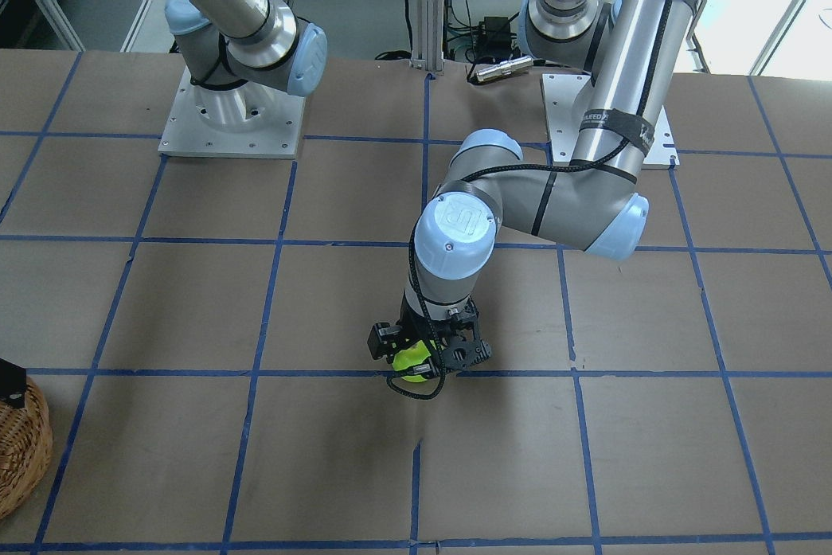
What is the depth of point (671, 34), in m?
0.56
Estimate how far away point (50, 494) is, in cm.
74.2
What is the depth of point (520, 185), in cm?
58.8
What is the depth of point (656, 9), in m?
0.56
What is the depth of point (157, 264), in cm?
92.6
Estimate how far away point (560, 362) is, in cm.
86.9
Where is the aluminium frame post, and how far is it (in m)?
(426, 16), 1.092 m
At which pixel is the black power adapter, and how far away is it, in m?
(497, 29), 2.249 m
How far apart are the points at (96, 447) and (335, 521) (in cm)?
35.3
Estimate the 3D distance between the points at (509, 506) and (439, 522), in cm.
9.9
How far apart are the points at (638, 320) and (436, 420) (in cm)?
36.9
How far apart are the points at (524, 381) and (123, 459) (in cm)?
58.0
